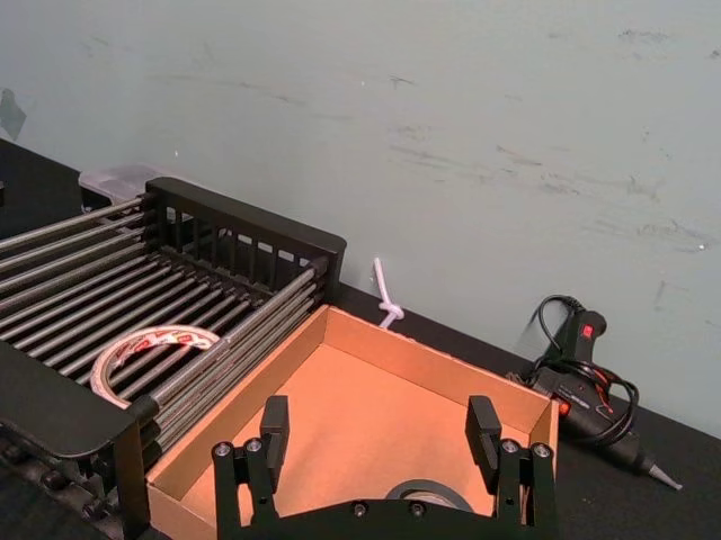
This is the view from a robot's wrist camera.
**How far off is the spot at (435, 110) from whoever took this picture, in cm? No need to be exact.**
40 centimetres

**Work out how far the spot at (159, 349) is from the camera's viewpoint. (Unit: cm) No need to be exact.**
34 centimetres

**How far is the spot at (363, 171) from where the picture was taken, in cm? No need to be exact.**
45 centimetres

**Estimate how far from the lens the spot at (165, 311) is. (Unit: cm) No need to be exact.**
38 centimetres

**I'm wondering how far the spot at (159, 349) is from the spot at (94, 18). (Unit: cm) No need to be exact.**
44 centimetres

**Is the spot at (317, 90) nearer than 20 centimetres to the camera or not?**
No

